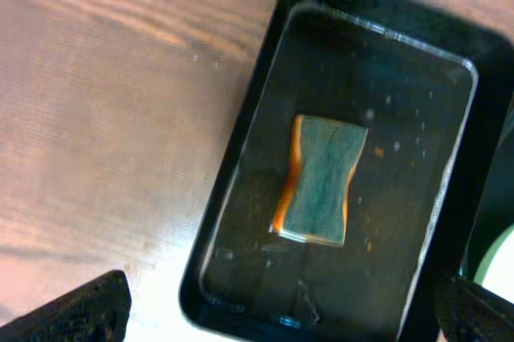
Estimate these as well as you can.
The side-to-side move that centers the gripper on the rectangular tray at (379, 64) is 8.1 centimetres to the right.
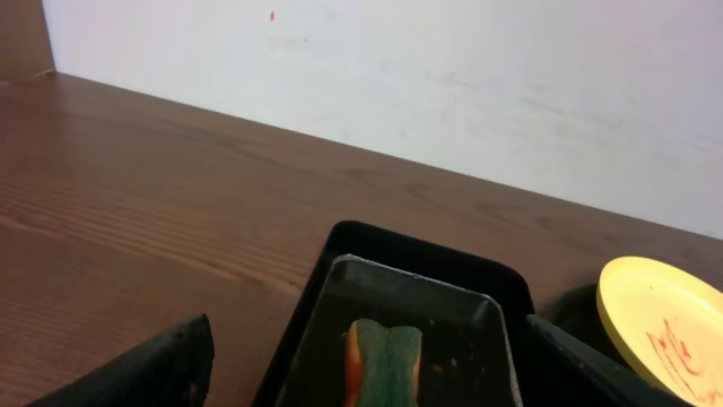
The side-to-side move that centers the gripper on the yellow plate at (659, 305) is 30.7 centimetres to the right.
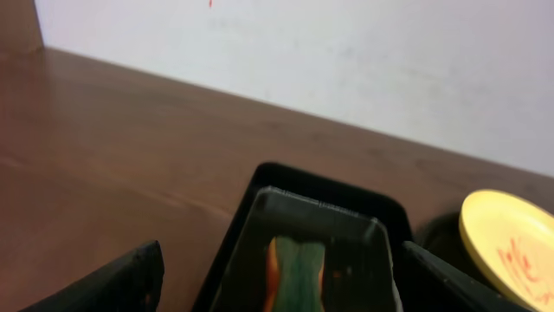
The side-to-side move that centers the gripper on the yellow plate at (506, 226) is 31.1 centimetres to the right.
